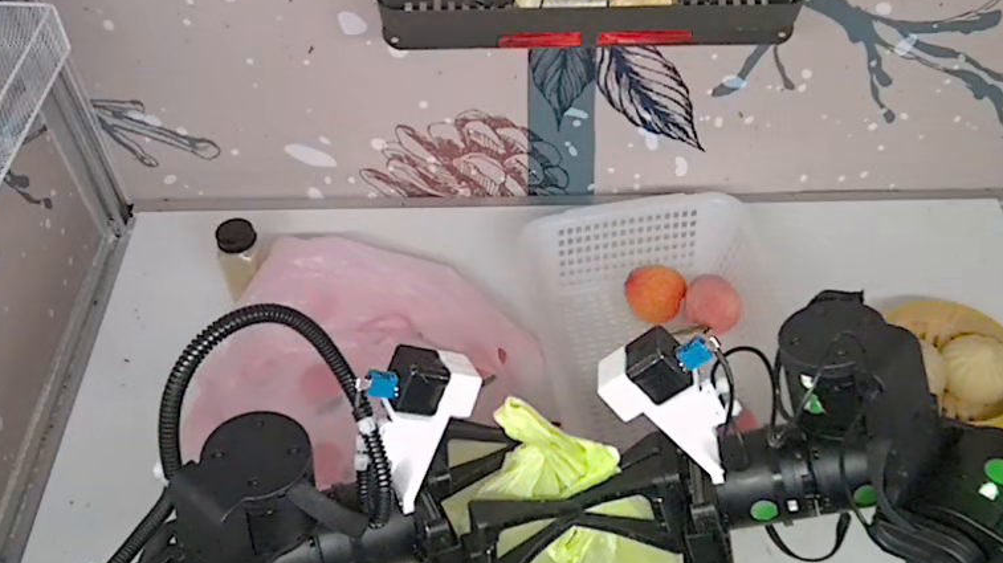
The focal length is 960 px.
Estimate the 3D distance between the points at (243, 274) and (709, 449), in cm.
68.3
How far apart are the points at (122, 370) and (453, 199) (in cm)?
45.7
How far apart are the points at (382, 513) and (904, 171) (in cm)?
95.4
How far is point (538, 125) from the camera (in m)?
1.208
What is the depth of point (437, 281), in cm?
110.2
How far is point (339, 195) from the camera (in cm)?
127.3
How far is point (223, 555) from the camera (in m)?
0.491
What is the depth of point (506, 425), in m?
0.527
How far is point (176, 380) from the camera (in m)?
0.471
